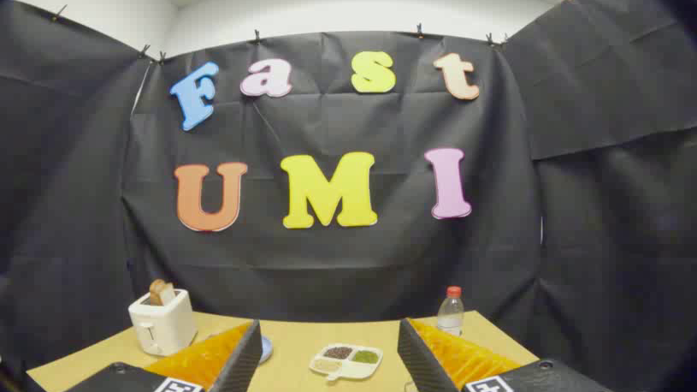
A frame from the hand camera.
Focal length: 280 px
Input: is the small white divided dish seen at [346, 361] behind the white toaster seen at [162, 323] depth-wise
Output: yes
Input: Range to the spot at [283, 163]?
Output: 103.8 cm
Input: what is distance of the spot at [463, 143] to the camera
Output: 106.3 cm
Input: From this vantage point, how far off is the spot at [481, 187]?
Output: 104.6 cm
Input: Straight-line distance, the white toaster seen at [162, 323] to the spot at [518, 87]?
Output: 165.6 cm
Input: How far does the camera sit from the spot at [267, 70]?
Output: 107.9 cm
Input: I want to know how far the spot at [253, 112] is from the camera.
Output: 104.6 cm
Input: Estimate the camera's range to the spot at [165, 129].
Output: 98.0 cm
